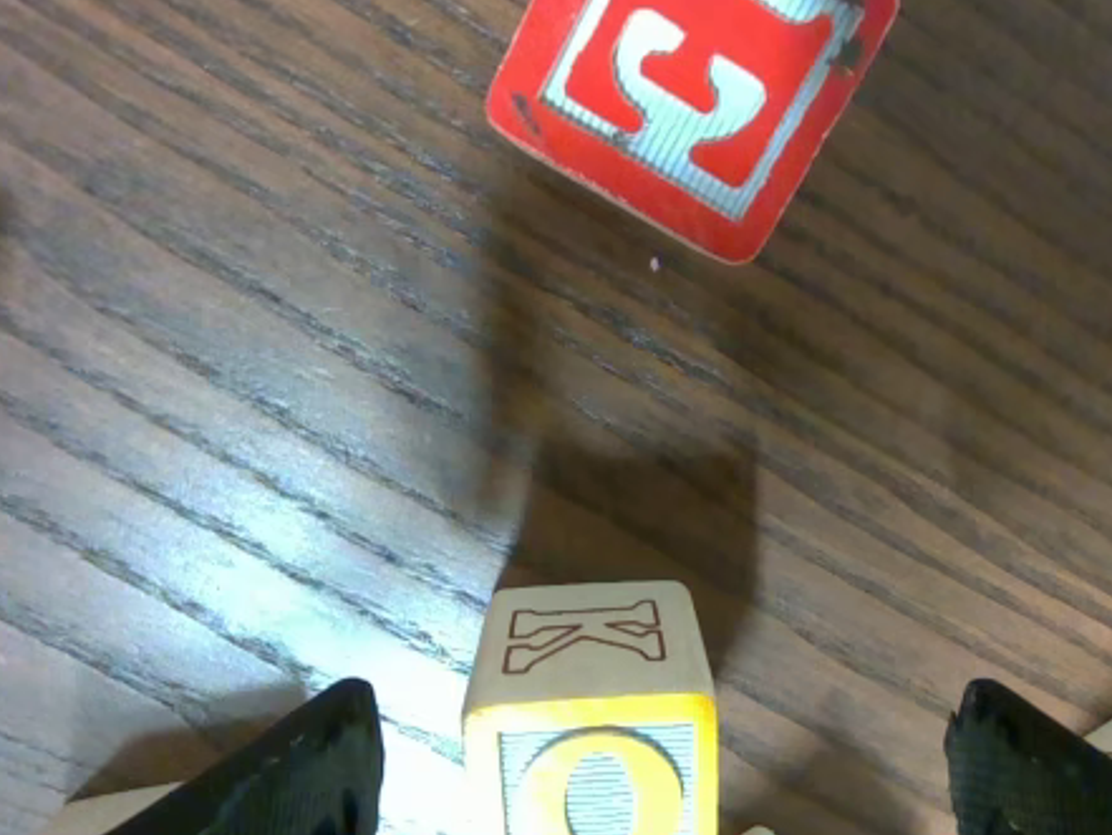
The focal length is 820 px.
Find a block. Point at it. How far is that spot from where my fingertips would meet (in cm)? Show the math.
Where the fingertips would meet: pixel (650, 731), depth ≈ 9.5 cm
Block: pixel (588, 707), depth ≈ 9.3 cm
Ahead = object depth − fingertip depth = 9.3 − 9.5 = -0.2 cm
Right of the fingertips ≈ -0.7 cm
Down from the fingertips ≈ -0.3 cm
Straight-line distance = √(ahead² + right² + down²) = √((-0.2)² + (-0.7)² + (-0.3)²) = 0.8 cm
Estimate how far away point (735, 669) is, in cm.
12.8
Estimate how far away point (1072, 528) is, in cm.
12.6
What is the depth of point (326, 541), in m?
0.117
